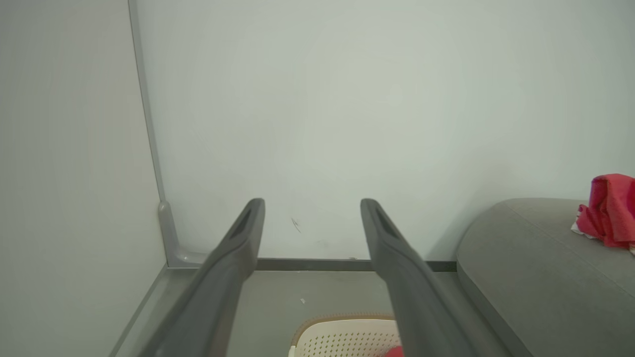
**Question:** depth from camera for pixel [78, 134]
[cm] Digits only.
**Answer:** 35.5

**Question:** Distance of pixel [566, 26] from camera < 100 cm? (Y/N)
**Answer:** Y

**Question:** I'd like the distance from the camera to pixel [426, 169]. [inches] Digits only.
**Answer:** 26.3

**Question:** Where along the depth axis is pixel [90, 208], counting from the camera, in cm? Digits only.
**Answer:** 38.8

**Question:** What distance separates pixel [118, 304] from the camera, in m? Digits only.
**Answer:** 0.461

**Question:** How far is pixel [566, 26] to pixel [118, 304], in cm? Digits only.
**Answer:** 115.0

